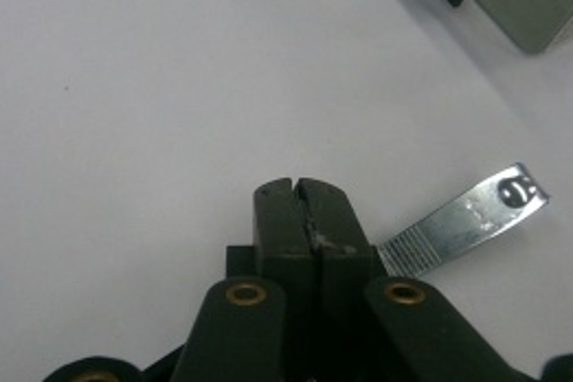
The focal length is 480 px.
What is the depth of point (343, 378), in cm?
8.1
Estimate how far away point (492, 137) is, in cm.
12.7
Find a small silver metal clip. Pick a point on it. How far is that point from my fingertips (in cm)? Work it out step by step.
Where the fingertips would meet: at (298, 258), depth ≈ 11.2 cm
Small silver metal clip: at (506, 198), depth ≈ 11.6 cm
Ahead = object depth − fingertip depth = 11.6 − 11.2 = 0.4 cm
Right of the fingertips ≈ 5.1 cm
Down from the fingertips ≈ -1.4 cm
Distance = √(ahead² + right² + down²) = √(0.4² + 5.1² + (-1.4)²) = 5.3 cm
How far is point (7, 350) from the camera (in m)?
0.107
